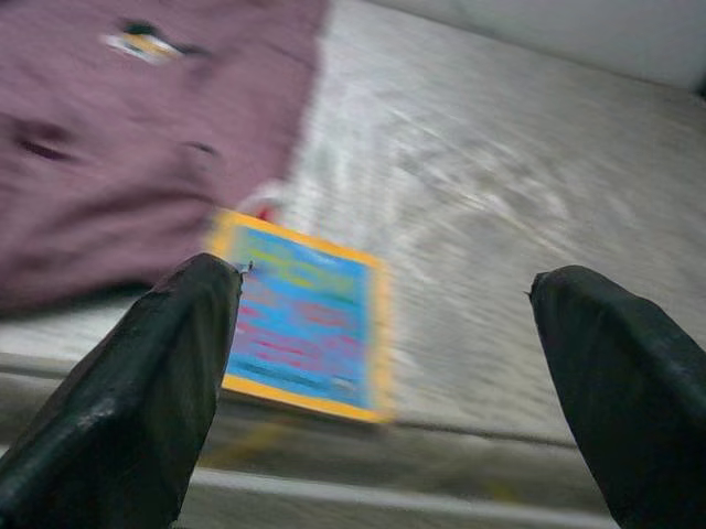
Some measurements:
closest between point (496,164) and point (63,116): Point (63,116).
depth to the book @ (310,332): 35.7 cm.
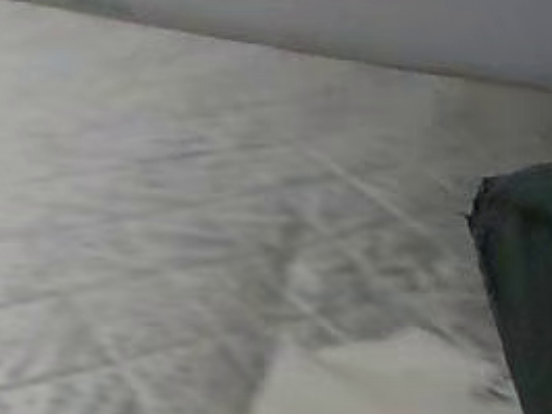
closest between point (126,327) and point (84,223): Point (126,327).
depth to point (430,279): 82.1 cm.
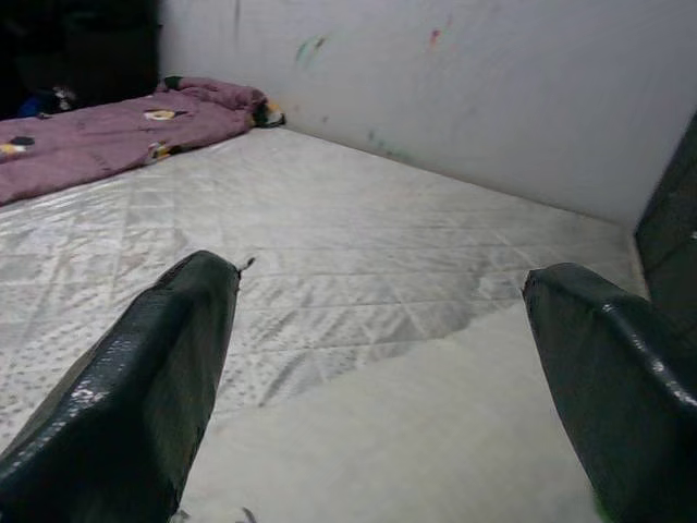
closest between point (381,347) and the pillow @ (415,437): The pillow @ (415,437).
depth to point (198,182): 112.5 cm.
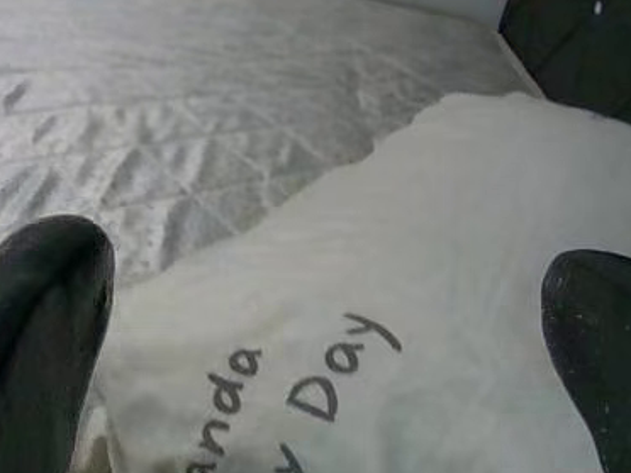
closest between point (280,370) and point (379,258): Point (280,370).
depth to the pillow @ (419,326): 33.5 cm.
